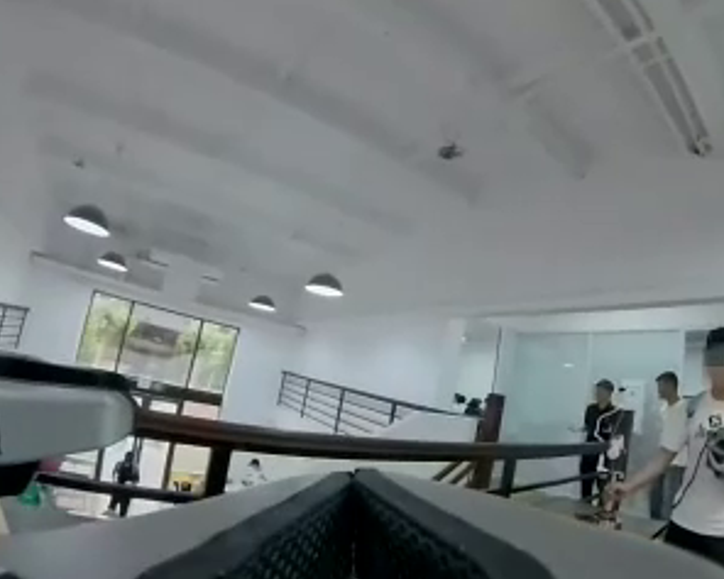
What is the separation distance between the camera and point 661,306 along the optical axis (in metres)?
2.617

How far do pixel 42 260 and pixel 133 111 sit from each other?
450.2 centimetres

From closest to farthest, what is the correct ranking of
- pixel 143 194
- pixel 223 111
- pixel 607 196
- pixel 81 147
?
1. pixel 607 196
2. pixel 223 111
3. pixel 81 147
4. pixel 143 194

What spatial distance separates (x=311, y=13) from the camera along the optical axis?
8.029 feet

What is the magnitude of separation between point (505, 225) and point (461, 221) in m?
0.772

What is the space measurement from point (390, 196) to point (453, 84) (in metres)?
2.307

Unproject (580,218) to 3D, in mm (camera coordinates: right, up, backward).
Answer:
(2201, 713, -3376)

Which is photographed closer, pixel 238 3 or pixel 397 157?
pixel 238 3

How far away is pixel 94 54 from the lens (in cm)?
297.0

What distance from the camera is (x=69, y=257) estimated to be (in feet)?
20.900

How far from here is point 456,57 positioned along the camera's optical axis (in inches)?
98.99

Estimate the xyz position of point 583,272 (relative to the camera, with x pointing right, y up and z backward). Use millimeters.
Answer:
(2126, 165, -3247)

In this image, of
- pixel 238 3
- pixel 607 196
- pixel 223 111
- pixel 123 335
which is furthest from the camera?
pixel 123 335

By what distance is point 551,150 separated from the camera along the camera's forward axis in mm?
3114

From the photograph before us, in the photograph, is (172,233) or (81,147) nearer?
(81,147)

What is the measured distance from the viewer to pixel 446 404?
15.851 feet

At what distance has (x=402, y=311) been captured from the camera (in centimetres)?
547.7

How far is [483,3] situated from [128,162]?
514.4 centimetres

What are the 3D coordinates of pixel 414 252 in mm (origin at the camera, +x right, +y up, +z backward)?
(804, 561, -5572)

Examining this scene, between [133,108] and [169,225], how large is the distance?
9.690ft

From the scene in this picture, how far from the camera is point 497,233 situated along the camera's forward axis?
429.4cm

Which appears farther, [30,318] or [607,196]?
[30,318]

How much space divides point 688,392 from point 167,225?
27.906ft
